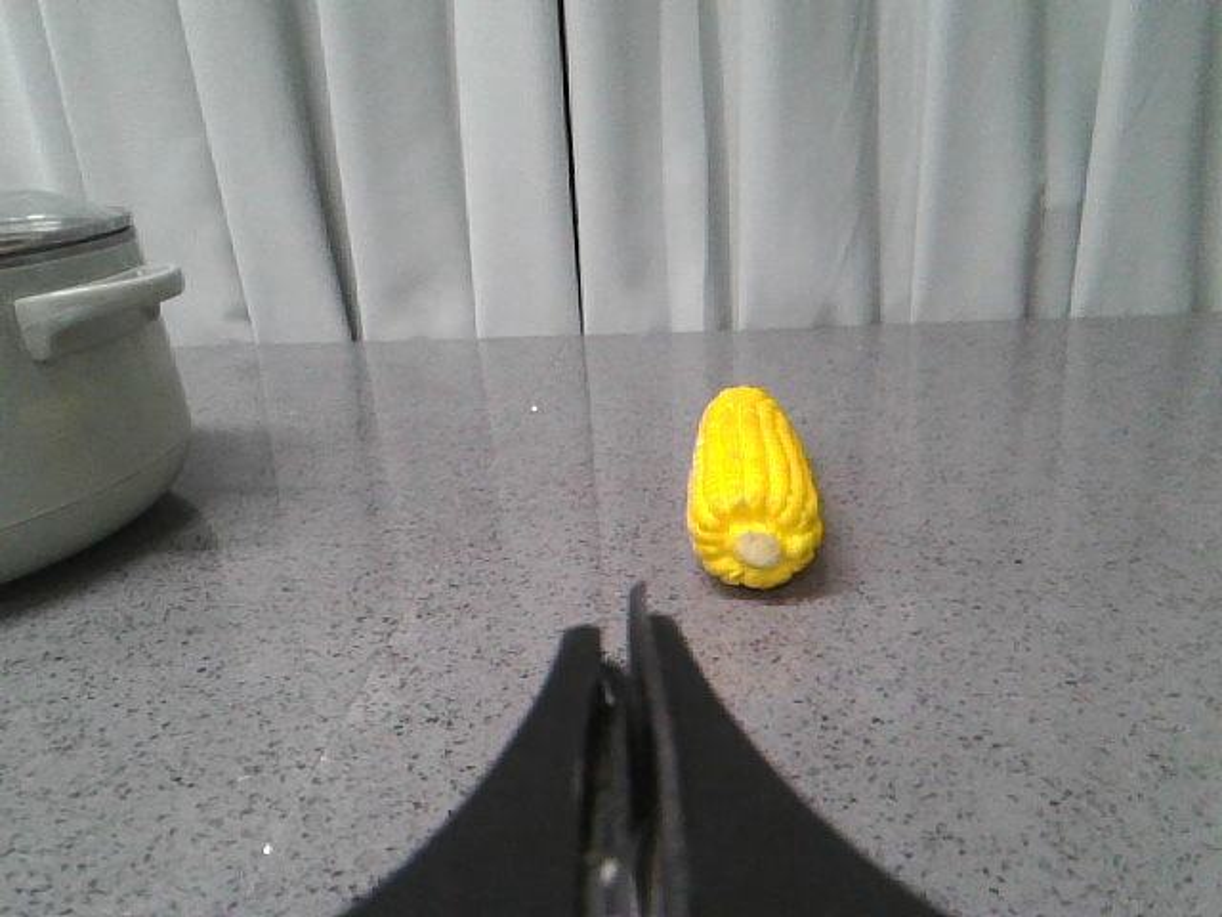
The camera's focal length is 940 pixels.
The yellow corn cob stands four centimetres high.
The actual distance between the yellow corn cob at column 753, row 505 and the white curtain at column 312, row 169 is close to fifty-six centimetres.
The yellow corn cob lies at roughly thirty-four centimetres from the camera.
